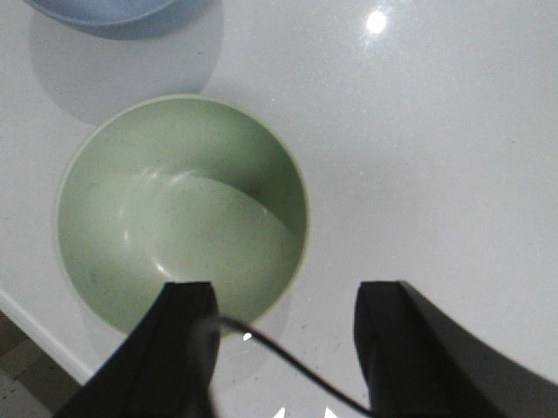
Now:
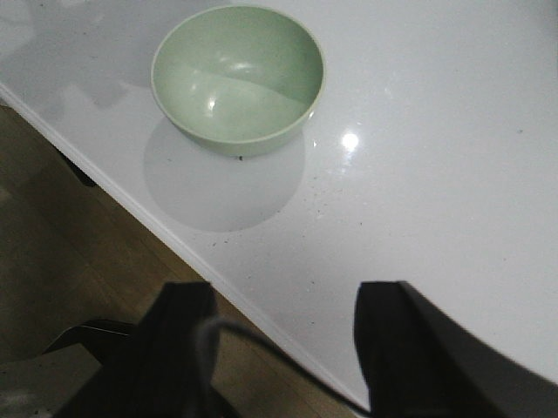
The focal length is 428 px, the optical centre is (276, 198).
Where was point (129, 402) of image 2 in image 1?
on the gripper
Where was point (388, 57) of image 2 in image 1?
[407, 122]
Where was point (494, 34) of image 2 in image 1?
out of view
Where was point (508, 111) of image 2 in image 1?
out of view
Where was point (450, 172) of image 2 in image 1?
[487, 316]
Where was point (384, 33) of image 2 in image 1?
[404, 79]
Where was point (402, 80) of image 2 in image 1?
[426, 163]
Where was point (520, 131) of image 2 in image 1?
out of view
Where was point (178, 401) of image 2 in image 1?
on the gripper
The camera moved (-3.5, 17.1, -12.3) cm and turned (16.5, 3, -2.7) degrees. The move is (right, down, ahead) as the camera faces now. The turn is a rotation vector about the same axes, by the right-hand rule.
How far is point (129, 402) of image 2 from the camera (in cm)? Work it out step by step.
In image 1: it moves with the camera, so can't triangulate
Depth by eye: about 7.2 cm
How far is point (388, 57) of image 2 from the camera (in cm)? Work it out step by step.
In image 1: (407, 122)
Lens distortion: small
Without the rotation = (407, 122) rotated by (-16.5, -3, 2.7) degrees = (382, 252)
Shift in y = 252 - 57 = 195 px
Pixels from centre = 252 - 198 = 54 px
Depth = (focal length * move down - pixels from centre * move ahead) / shift = (428 * 17.1 - 54 * (-12.3)) / 195 = (7318.8 - (-664.2)) / 195 = 7983 / 195 = 40.9 cm
